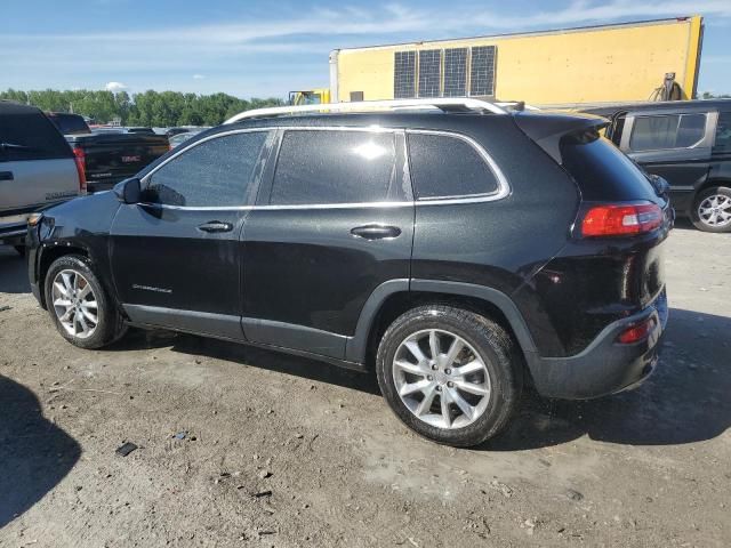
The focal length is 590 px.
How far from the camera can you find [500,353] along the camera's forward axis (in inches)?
115

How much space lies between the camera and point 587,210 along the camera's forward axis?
9.11ft

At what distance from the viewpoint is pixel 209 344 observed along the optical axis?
467 cm

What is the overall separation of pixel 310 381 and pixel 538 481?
1.67 m

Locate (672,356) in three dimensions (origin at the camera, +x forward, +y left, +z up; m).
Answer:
(4.24, -2.19, -0.59)

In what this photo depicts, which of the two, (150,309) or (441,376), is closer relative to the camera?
(441,376)

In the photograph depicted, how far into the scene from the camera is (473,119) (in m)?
3.08

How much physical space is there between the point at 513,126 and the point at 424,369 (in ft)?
4.39

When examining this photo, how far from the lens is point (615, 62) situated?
12570 mm

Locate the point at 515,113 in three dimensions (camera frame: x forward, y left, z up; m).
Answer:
(3.08, -0.78, 0.83)

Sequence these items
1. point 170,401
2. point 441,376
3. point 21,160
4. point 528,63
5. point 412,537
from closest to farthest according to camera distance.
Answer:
point 412,537 → point 441,376 → point 170,401 → point 21,160 → point 528,63

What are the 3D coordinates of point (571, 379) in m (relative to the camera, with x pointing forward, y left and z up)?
(2.88, -1.00, -0.51)

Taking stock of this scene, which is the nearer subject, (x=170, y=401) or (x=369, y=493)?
(x=369, y=493)

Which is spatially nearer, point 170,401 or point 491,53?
point 170,401

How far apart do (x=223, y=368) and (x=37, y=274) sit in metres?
1.79

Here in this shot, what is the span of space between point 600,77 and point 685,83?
166 centimetres

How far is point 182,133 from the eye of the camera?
27812mm

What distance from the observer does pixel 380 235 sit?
3.13m

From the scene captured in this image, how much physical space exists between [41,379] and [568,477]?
340cm

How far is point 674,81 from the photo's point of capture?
11.9m

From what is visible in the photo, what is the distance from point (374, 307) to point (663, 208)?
5.37 ft

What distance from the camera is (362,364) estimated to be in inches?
134

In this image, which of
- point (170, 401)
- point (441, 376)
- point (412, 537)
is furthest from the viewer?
point (170, 401)
